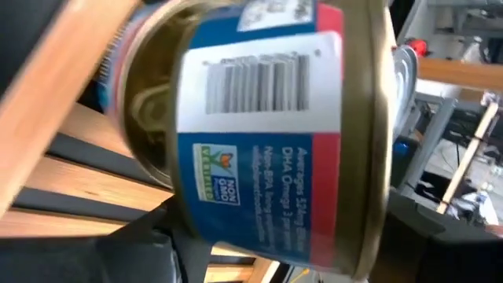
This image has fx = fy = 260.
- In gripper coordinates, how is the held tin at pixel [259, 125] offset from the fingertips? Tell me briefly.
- Approximately 0.8 centimeters to the left, 4.0 centimeters up and 4.4 centimeters back.
